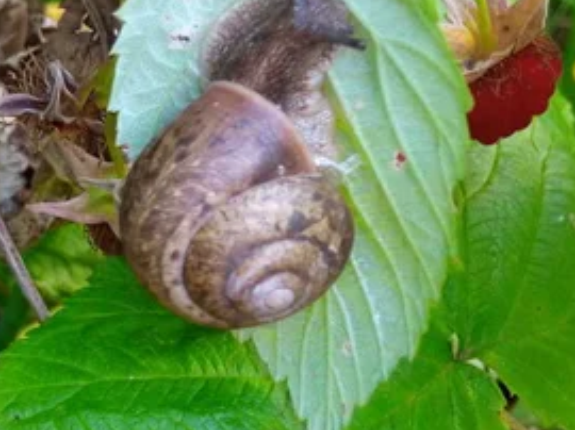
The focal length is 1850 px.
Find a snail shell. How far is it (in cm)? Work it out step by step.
Pixel: (233, 213)
Endpoints: (190, 105), (275, 320)
Size in the image = √((275 - 190)² + (320 - 105)²) = 231 px
Real size ≈ 2.1 cm
Depth = focal length · real size / size in the image = 1850 · 2.1 / 231 = 16.8 cm
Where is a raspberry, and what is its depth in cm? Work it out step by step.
Pixel: (514, 92)
Endpoints: (473, 137), (554, 45)
Size in the image = √((554 - 473)² + (137 - 45)²) = 123 px
Real size ≈ 1.2 cm
Depth = focal length · real size / size in the image = 1850 · 1.2 / 123 = 18.0 cm
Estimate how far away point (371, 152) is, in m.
0.166
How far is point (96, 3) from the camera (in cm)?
19.0
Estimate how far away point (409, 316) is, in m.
0.169
